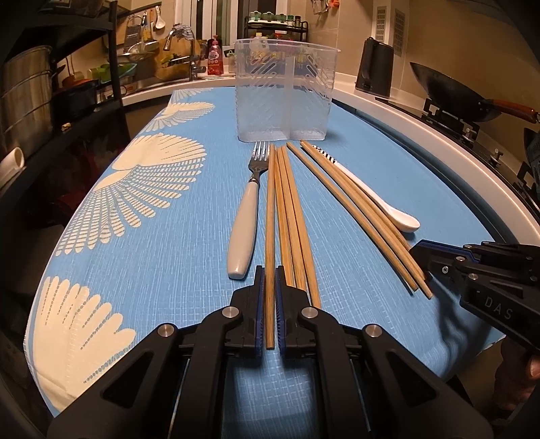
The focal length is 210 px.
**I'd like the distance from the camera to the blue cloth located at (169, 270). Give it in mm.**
128 millimetres

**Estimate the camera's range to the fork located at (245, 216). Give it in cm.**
15.8 centimetres

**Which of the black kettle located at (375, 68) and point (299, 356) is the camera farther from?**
the black kettle located at (375, 68)

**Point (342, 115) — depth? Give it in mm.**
447 millimetres

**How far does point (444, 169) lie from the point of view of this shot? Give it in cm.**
27.1 centimetres

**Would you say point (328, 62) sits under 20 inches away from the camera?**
yes

